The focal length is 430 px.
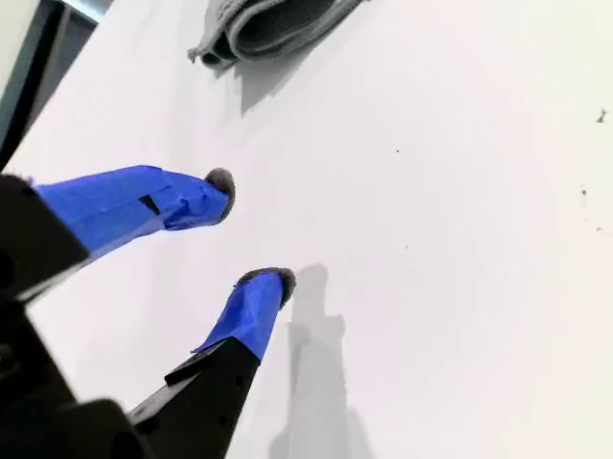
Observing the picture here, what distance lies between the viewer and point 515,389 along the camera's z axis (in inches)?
3.85

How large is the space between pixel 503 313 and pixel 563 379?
0.060 ft

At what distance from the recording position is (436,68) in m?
0.142

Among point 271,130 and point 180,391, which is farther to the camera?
point 271,130

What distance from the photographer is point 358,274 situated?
0.450 ft

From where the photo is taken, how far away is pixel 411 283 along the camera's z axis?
12.4 centimetres

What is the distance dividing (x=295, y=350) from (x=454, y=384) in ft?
0.180

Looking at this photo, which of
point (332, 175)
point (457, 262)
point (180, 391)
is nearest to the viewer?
point (180, 391)

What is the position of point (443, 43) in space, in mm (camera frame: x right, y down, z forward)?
(45, -61, 143)

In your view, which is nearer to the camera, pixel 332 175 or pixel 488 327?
pixel 488 327

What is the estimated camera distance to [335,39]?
0.609 ft

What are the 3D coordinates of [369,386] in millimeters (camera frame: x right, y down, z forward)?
(18, 44, 123)

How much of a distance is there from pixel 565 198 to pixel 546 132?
1.9cm

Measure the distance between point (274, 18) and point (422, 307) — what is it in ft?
0.514

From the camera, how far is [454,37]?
0.141 meters

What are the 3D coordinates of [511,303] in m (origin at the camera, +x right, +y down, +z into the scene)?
(0.049, 0.018, 0.104)

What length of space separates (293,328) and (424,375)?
5.0cm

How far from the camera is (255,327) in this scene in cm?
10.9

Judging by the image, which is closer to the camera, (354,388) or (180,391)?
(180,391)

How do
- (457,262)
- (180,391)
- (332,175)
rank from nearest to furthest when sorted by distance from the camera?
(180,391), (457,262), (332,175)

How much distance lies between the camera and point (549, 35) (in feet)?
0.390

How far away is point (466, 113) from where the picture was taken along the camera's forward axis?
129mm

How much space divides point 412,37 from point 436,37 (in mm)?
10
